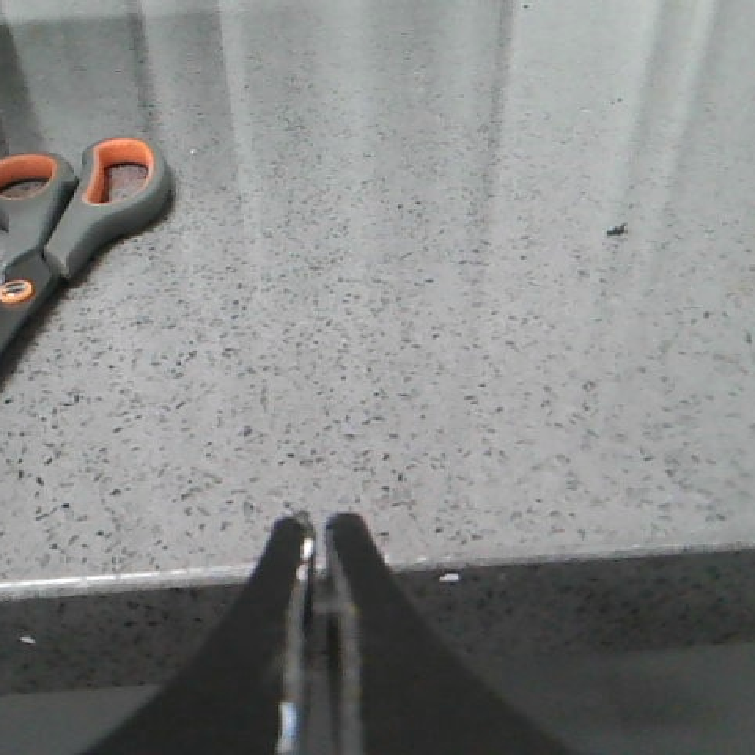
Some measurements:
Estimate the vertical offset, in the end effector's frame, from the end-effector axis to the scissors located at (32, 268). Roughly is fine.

1 centimeter up

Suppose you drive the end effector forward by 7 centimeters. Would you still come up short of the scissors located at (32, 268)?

yes

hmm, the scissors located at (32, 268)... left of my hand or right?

left

